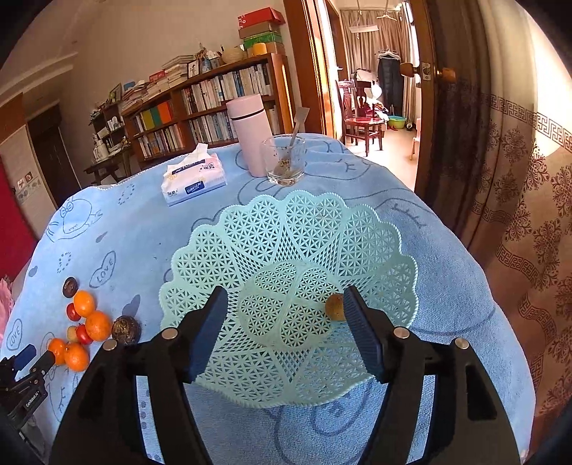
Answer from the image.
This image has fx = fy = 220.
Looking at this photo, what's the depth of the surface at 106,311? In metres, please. 0.22
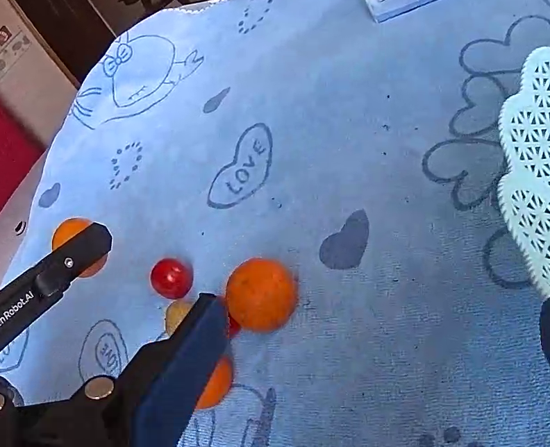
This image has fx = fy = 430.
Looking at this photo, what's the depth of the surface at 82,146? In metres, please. 0.49
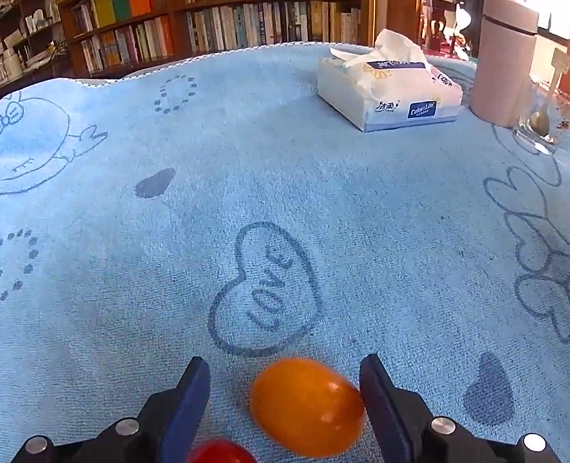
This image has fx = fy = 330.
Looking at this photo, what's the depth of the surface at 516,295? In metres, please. 0.16
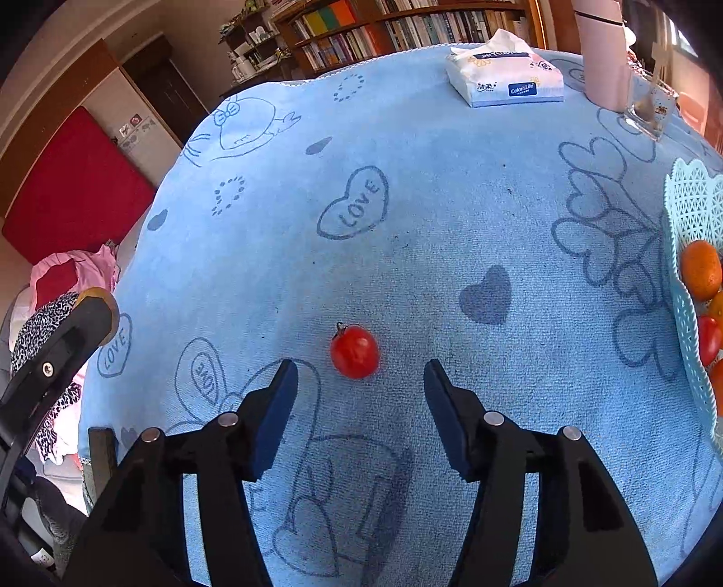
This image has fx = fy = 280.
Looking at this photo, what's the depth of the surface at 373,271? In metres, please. 0.18
